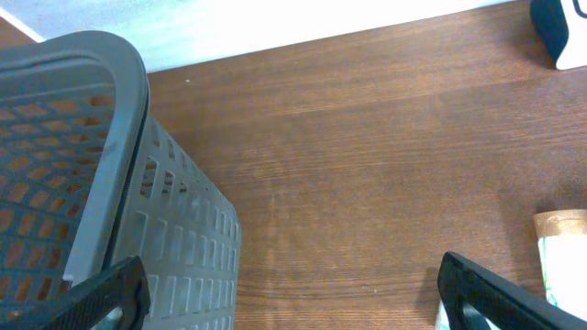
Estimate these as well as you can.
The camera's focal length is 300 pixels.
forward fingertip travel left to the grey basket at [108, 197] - 4.9 cm.
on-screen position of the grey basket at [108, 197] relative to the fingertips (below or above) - Above.
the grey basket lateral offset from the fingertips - Left by 8.8 cm.
